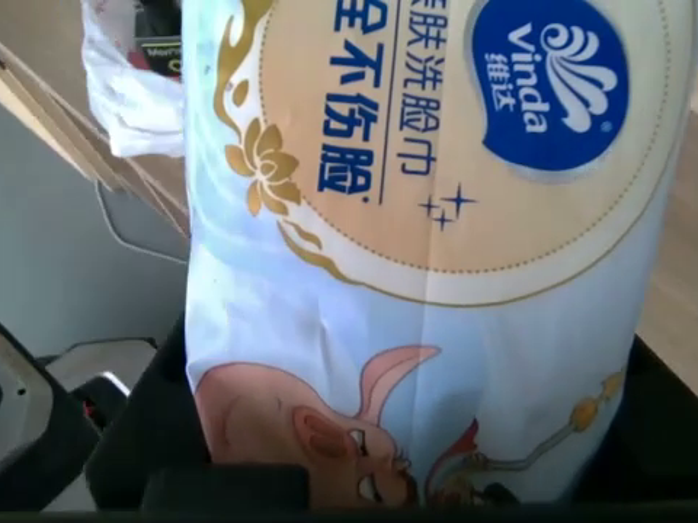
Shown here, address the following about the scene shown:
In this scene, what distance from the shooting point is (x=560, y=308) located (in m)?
0.067

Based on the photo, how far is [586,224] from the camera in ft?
0.212

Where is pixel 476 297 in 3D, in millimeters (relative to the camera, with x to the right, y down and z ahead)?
(17, 5, 66)

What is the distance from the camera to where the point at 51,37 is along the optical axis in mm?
565

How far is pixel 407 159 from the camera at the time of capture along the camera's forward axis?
63mm

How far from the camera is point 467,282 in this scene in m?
0.066

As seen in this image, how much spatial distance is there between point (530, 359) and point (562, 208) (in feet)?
0.071

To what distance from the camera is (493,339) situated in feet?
0.221

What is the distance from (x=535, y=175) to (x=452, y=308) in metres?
0.021

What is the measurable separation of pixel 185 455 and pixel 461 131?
2.44 inches

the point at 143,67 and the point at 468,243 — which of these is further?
the point at 143,67

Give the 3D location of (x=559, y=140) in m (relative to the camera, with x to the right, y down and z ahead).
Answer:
(0.027, -0.016, 0.062)

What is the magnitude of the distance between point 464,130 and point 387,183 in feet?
0.040

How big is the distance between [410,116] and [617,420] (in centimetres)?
5.8

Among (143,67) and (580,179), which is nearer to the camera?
(580,179)

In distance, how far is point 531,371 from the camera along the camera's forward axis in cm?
6.9

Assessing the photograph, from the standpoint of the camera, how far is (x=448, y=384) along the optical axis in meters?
0.068

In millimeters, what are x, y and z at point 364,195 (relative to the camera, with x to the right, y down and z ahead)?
(2, -9, 63)

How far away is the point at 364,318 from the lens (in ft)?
0.219
